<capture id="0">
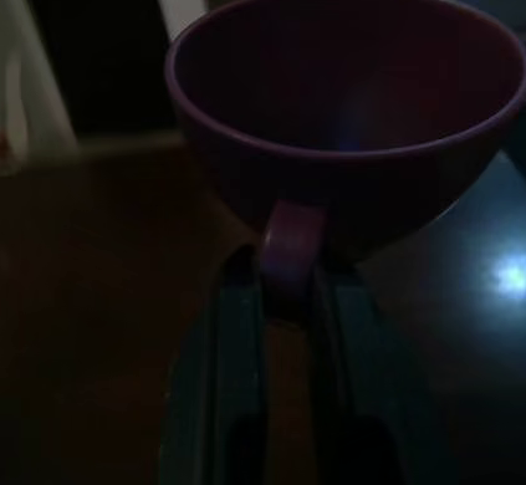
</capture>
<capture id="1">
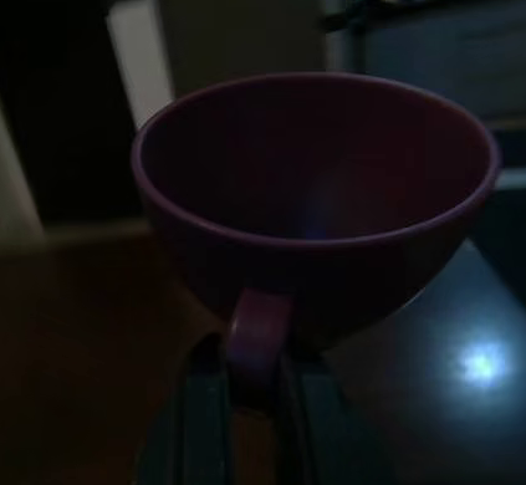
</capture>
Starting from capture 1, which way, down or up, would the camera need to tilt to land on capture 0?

down

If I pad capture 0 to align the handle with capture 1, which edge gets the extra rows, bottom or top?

top

